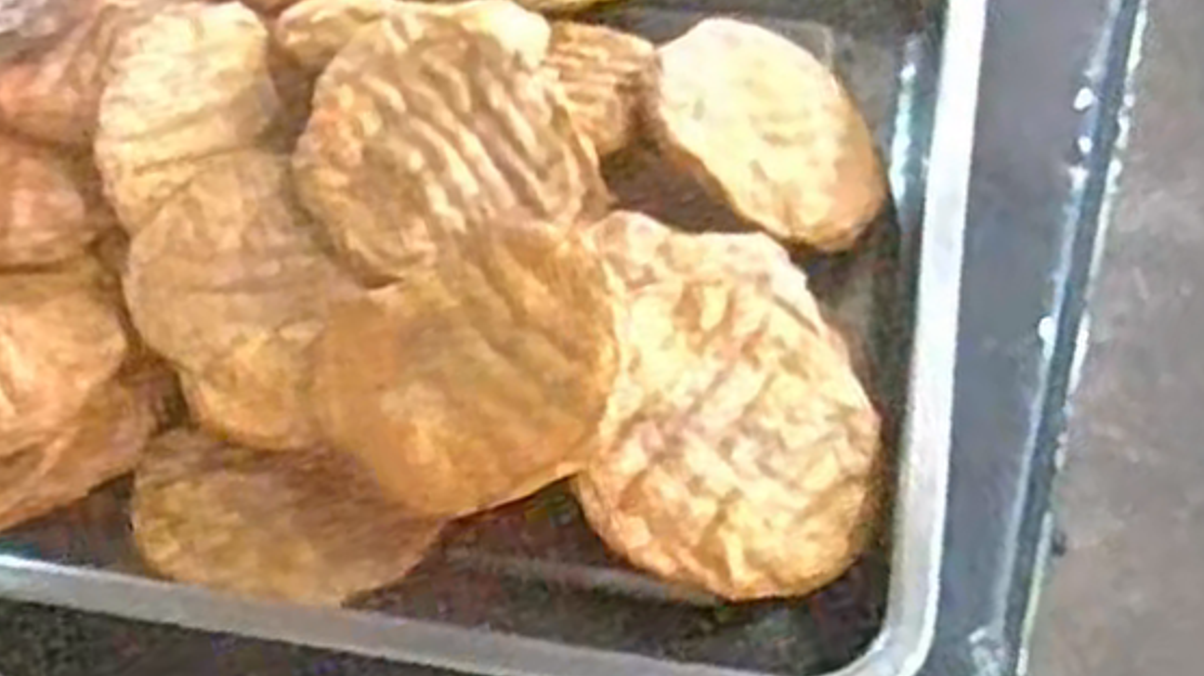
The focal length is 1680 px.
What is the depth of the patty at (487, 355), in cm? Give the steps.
Endpoints: (311, 369), (621, 369)
True size ≈ 9.9 cm
Size in pixels = 621 - 311 = 310 px
Depth = focal length × true size / size in pixels = 1680 × 9.9 / 310 = 53.7 cm
